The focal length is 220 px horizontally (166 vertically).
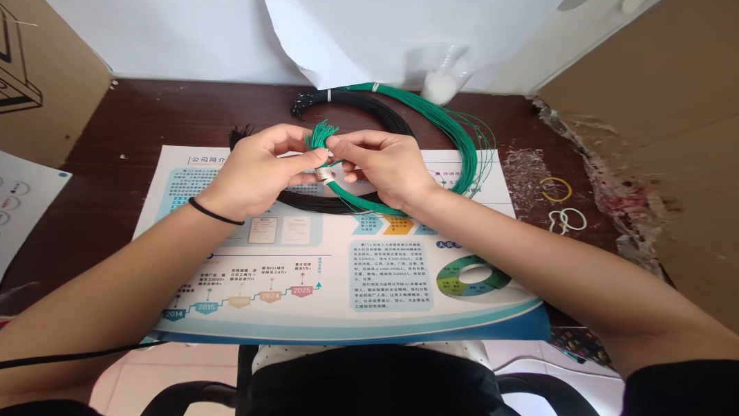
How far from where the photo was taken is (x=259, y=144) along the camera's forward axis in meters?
0.18

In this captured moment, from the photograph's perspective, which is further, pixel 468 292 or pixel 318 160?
pixel 468 292

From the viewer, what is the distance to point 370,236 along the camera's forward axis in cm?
24.2

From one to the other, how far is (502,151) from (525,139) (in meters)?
0.04

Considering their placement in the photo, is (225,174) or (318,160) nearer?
(225,174)

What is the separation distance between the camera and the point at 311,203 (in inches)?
9.35

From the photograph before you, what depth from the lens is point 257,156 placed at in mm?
175

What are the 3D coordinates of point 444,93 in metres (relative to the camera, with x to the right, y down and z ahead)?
(0.100, -0.206, 0.323)

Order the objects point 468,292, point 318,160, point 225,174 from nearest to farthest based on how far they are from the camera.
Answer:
point 225,174 < point 318,160 < point 468,292

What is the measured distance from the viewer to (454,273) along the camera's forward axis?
9.43 inches

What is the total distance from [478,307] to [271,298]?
20.4 centimetres

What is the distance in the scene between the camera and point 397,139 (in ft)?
0.71

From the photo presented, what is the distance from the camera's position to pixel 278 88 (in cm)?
31.9

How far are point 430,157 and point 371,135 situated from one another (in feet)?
0.37

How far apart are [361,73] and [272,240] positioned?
12.62 inches

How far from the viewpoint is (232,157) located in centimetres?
17.3

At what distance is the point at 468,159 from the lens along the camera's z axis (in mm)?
291

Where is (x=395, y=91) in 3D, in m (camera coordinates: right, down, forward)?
(0.035, -0.217, 0.327)

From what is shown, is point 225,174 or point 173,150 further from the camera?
point 173,150

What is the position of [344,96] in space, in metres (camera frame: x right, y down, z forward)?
(-0.036, -0.205, 0.313)

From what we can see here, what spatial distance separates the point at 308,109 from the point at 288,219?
21.1cm

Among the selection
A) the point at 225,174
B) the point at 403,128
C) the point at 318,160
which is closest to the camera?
the point at 225,174

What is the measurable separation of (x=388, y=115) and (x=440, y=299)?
11.61 inches
